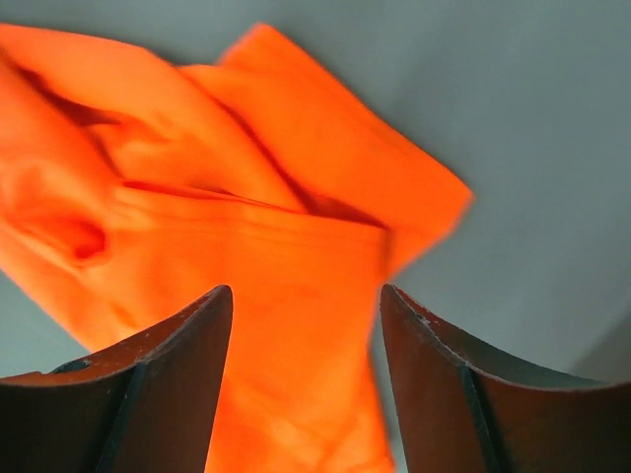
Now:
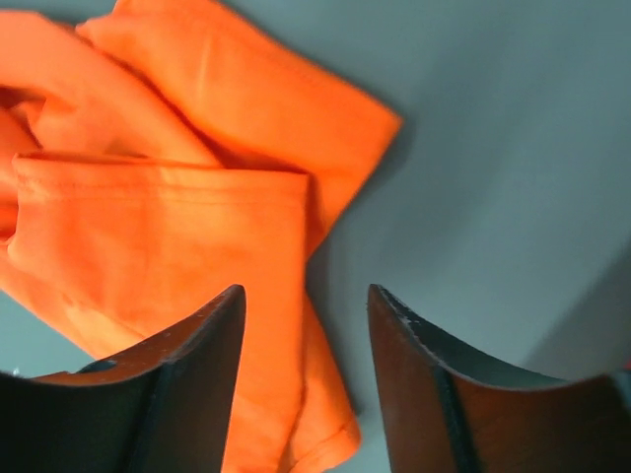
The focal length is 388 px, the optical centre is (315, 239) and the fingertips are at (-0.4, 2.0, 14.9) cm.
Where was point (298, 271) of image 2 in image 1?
[365, 315]
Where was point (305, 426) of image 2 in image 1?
[343, 452]
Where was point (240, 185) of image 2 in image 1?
[322, 231]
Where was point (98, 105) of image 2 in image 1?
[193, 141]
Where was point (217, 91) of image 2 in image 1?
[313, 145]
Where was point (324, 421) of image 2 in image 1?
[365, 447]
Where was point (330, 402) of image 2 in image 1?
[373, 430]
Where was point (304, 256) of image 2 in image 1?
[371, 302]
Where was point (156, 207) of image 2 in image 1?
[237, 242]
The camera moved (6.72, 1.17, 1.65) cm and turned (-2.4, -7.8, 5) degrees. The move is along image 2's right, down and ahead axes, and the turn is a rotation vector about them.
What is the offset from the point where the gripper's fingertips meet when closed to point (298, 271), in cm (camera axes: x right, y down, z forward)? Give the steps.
In image 1: (365, 315)
Lens distortion: small
Corrected for the turn = (365, 315) rotated by (2.4, 7.8, -5) degrees = (425, 293)
Shift in x = 425 - 298 = 127 px
Pixels from centre = 425 - 315 = 110 px
Depth = (focal length * move right - pixels from centre * move ahead) / shift = (388 * 6.72 - 110 * 1.65) / 127 = (2607.36 - 181.5) / 127 = 2425.86 / 127 = 19.1 cm
Right of the camera = (x - centre x) * depth / focal length = (298 - 315) * 19.1 / 388 = -0.8 cm
Down from the camera = (y - centre y) * depth / focal length = (271 - 239) * 19.1 / 388 = 1.6 cm
From the fingertips = (right, down, depth) - fingertips = (-0.8, 1.6, 19.1) - (-0.4, 2.0, 14.9) = (-0.4, -0.4, 4.2) cm
Between the fingers? no
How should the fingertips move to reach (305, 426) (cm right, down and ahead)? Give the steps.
In image 1: (343, 452)
Lens distortion: small
Corrected for the turn = (343, 452) rotated by (2.4, 7.8, -5) degrees = (414, 430)
Shift in x = 414 - 305 = 109 px
Pixels from centre = 414 - 315 = 99 px
Depth = (focal length * move right - pixels from centre * move ahead) / shift = (388 * 6.72 - 99 * 1.65) / 109 = (2607.36 - 163.35) / 109 = 2444.01 / 109 = 22.4 cm
Right of the camera = (x - centre x) * depth / focal length = (305 - 315) * 22.4 / 388 = -0.6 cm
Down from the camera = (y - centre y) * depth / focal length = (426 - 239) * 22.4 / 388 = 10.8 cm
From the fingertips = (right, down, depth) - fingertips = (-0.6, 10.8, 22.4) - (-0.4, 2.0, 14.9) = (-0.2, 8.8, 7.5) cm
Between the fingers? no
